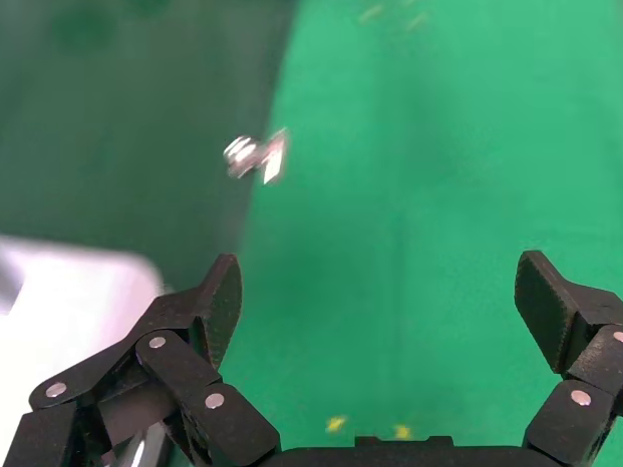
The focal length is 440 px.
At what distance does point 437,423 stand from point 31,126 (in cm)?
63.2

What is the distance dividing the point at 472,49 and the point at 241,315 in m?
0.518

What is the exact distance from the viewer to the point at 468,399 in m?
0.398

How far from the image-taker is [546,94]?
0.595 m

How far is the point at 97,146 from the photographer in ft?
1.960

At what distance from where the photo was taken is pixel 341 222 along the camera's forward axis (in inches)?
19.97

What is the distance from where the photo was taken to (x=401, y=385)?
40.9 centimetres

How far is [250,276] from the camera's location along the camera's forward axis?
48.3 centimetres

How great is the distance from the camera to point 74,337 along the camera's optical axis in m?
0.464

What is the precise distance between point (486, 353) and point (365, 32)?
0.509 meters

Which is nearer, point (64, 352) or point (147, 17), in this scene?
point (64, 352)

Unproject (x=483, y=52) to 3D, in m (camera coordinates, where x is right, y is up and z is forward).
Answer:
(0.260, 0.275, 0.643)

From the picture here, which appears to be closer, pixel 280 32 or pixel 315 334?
pixel 315 334

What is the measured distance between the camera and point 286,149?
569 millimetres

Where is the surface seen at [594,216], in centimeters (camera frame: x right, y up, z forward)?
(33.7, 2.0, 49.0)

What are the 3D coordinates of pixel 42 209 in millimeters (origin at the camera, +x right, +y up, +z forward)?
(-319, 28, 552)

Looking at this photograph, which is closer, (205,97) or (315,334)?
(315,334)

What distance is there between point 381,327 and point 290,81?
38.1 centimetres

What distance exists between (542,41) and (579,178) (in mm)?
269

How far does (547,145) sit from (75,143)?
61.9 centimetres

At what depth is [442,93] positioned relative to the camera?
0.603m
